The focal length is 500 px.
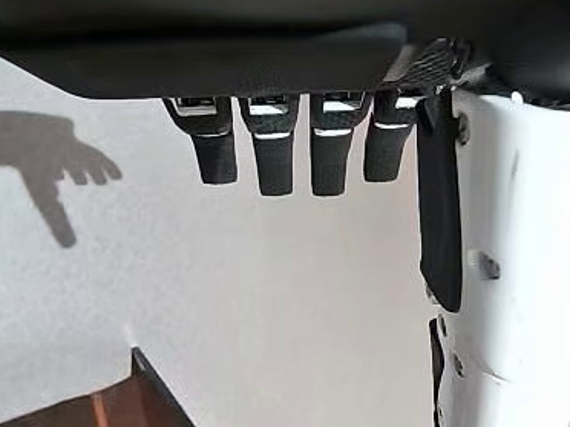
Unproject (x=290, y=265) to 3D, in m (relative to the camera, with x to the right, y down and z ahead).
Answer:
(0.009, 0.083, 0.795)

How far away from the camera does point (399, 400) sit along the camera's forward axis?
0.999 metres

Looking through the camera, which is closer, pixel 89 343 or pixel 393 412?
pixel 89 343

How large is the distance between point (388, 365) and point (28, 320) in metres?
0.670

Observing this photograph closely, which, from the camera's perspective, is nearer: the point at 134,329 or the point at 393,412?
the point at 134,329

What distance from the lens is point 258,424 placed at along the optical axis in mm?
759

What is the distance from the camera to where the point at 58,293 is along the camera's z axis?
1.852 feet

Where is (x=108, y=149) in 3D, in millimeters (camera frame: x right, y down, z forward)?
(-209, -76, 598)

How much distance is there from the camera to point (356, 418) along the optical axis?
2.989 feet

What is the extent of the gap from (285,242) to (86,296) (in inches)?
12.27

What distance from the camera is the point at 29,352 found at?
545 millimetres

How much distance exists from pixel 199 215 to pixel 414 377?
62.4cm

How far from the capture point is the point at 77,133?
576mm

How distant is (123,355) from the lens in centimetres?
61.6

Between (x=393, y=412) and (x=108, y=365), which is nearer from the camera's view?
(x=108, y=365)

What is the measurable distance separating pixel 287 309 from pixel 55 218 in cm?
37.7

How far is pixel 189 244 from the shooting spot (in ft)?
2.209

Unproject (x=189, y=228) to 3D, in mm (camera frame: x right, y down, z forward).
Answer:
(-128, 20, 673)

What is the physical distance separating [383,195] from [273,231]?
0.919ft

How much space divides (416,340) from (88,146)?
757mm

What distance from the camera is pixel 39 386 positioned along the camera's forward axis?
0.552 meters
